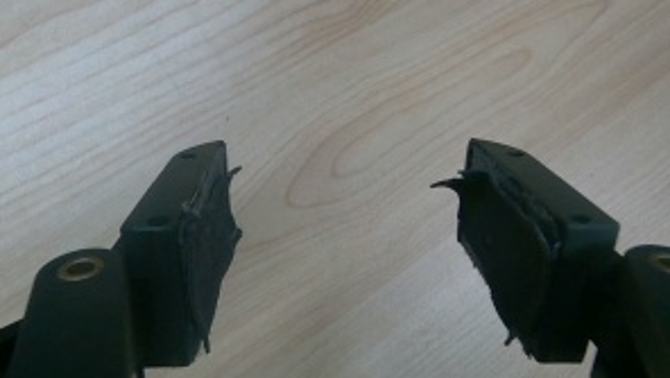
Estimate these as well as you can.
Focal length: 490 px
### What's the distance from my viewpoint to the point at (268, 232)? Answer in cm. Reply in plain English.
From the lens, the point at (268, 232) is about 18.7 cm away.

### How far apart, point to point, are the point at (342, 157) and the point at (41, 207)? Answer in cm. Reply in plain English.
Measured point to point, the point at (342, 157) and the point at (41, 207) are 11.4 cm apart.

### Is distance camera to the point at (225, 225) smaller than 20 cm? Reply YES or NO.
YES

